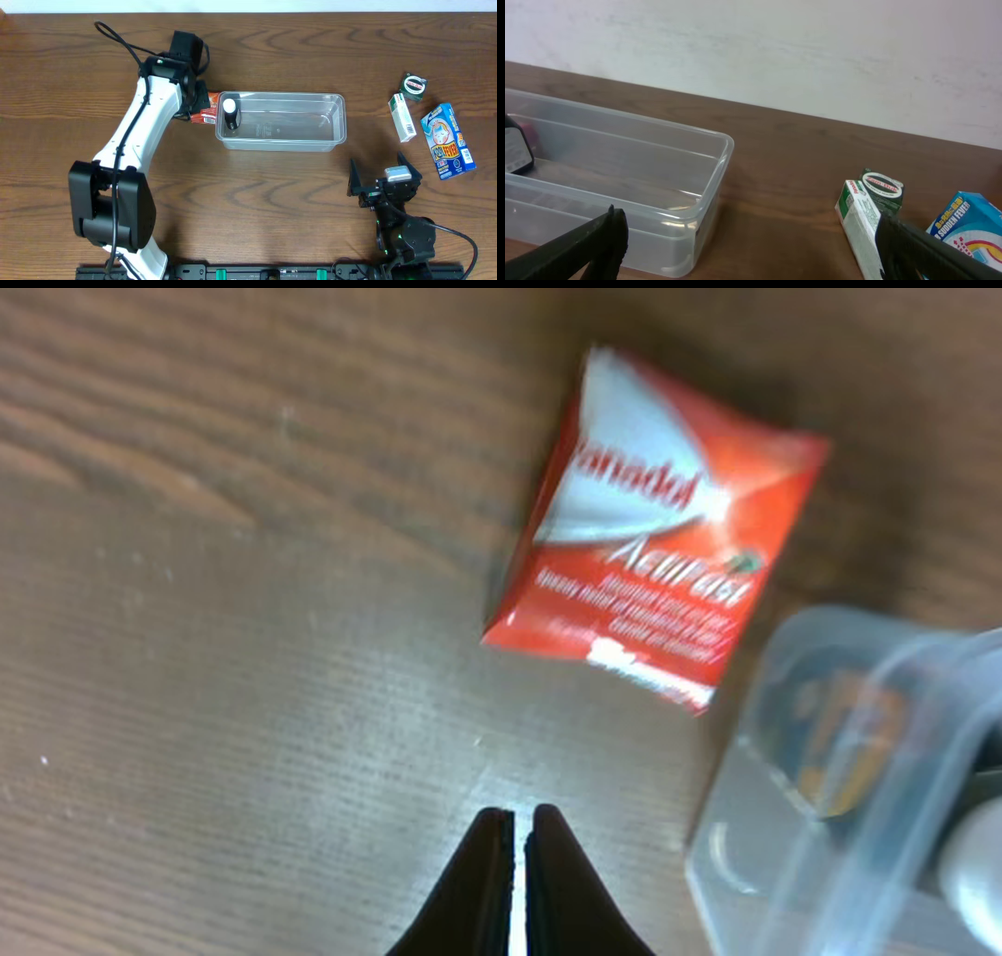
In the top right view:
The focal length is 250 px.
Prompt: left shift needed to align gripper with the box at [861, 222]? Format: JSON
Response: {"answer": false}

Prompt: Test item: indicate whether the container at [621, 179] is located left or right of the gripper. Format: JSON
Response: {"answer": "left"}

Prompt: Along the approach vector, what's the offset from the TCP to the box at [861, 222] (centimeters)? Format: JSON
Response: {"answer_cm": 14.1}

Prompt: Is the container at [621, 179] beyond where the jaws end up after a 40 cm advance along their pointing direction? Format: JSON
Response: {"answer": false}

